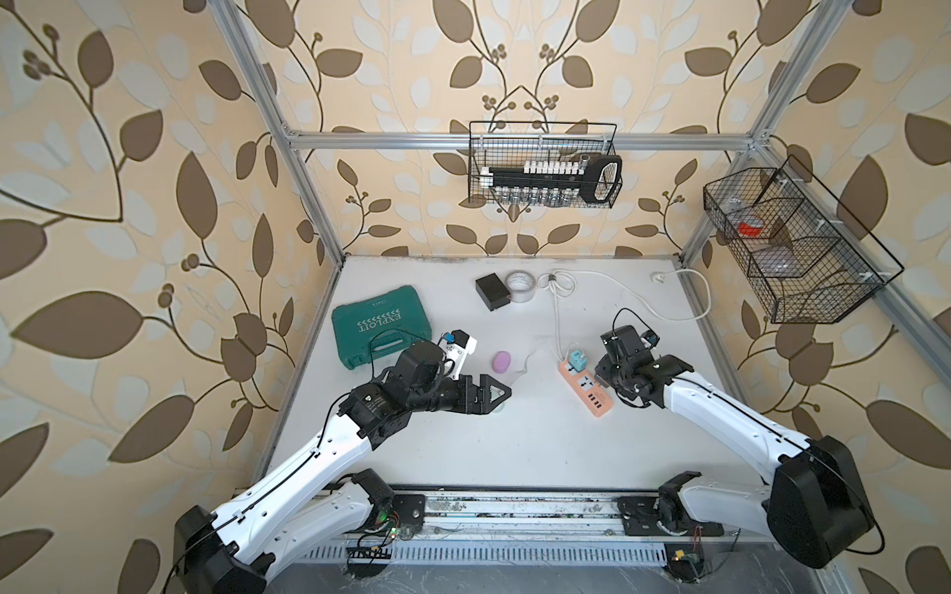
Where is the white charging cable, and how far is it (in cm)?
(544, 348), 99.8 cm
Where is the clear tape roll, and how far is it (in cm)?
(521, 284), 114.8 cm
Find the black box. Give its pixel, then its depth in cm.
(496, 294), 107.9 cm
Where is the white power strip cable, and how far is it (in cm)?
(657, 277), 114.5 cm
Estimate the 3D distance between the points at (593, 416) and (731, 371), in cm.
44.7
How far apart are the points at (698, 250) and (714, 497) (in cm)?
85.3
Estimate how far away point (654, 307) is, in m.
1.082
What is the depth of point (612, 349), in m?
0.686
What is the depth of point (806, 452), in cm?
43.4
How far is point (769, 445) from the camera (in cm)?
44.7
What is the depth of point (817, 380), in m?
0.765
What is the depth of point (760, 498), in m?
0.497
